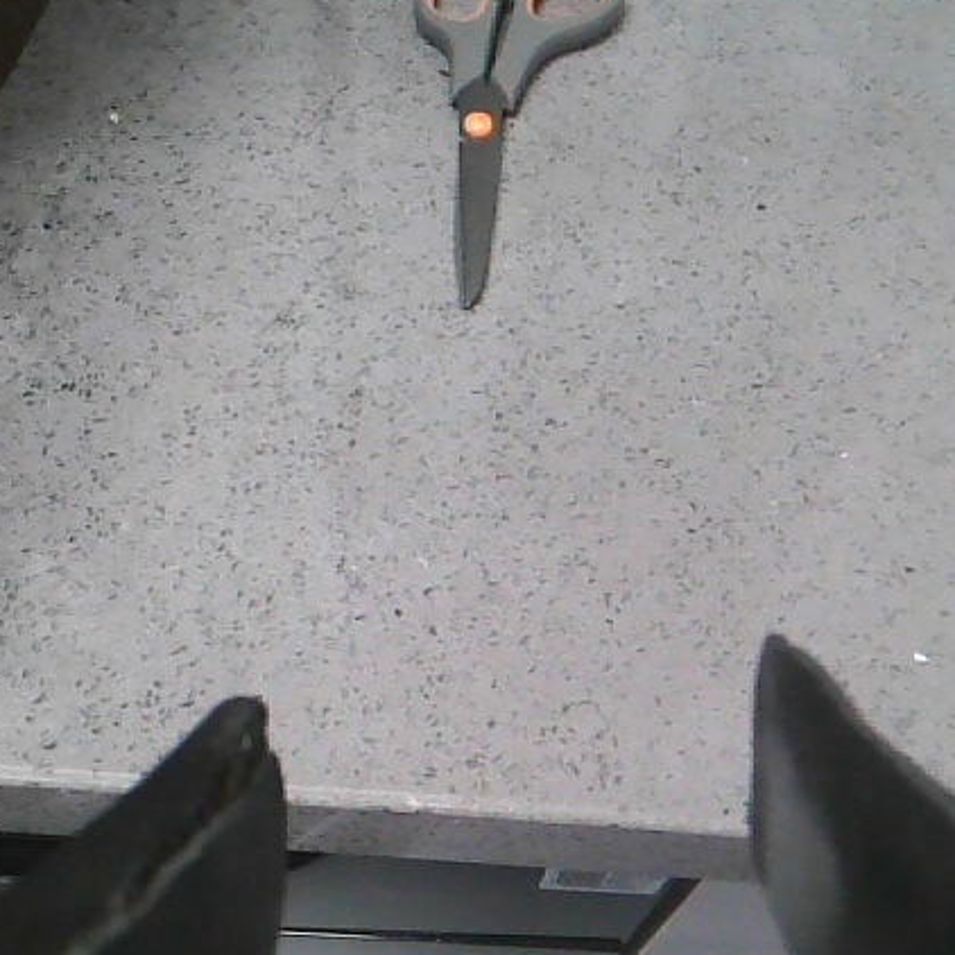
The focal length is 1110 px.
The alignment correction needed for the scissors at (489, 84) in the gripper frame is 0.010 meters to the left and 0.058 meters up.
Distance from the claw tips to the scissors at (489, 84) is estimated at 0.328 meters.
